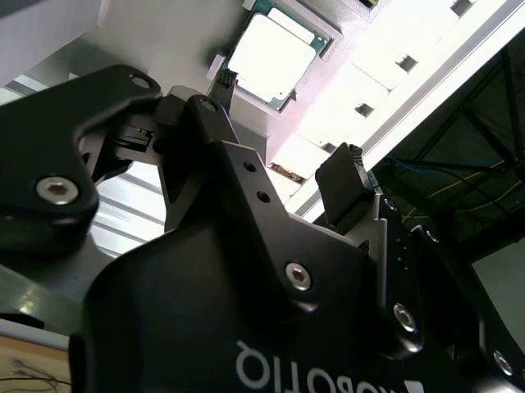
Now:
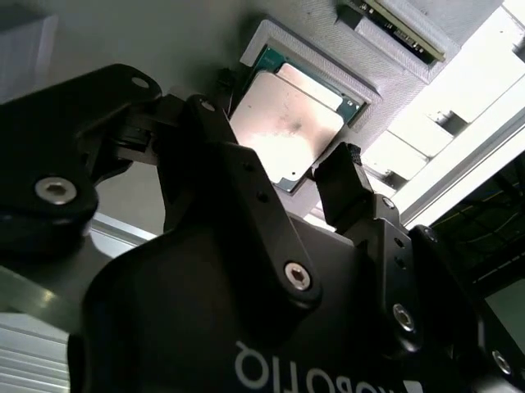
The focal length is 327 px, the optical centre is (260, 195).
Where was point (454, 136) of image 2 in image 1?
[407, 72]
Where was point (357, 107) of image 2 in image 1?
[325, 42]
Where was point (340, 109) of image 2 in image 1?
[313, 43]
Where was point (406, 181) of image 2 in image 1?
[372, 109]
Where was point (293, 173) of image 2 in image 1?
[280, 93]
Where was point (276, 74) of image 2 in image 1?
[266, 15]
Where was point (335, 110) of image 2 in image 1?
[309, 44]
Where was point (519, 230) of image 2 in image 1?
[520, 200]
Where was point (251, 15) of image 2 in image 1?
out of view
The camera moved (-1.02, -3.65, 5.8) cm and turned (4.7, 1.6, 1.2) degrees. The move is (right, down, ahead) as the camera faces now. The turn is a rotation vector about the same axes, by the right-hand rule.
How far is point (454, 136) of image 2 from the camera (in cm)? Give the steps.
Same point in image 1: (407, 72)
Lens distortion: small
With the camera's turn undone = (407, 72) rotated by (-4.7, -1.6, -1.2) degrees = (390, 100)
Shift in x = 390 - 454 = -64 px
Pixels from centre = 390 - 260 = 130 px
Depth = (focal length * move right - pixels from centre * move ahead) / shift = (327 * (-1.02) - 130 * 5.8) / (-64) = (-333.54 - 754) / (-64) = -1087.54 / (-64) = 17.0 cm
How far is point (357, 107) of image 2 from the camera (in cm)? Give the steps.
Same point in image 1: (325, 42)
Lens distortion: small
With the camera's turn undone = (325, 42) rotated by (-4.7, -1.6, -1.2) degrees = (311, 73)
Shift in x = 311 - 357 = -46 px
Pixels from centre = 311 - 260 = 51 px
Depth = (focal length * move right - pixels from centre * move ahead) / shift = (327 * (-1.02) - 51 * 5.8) / (-46) = (-333.54 - 295.8) / (-46) = -629.34 / (-46) = 13.7 cm
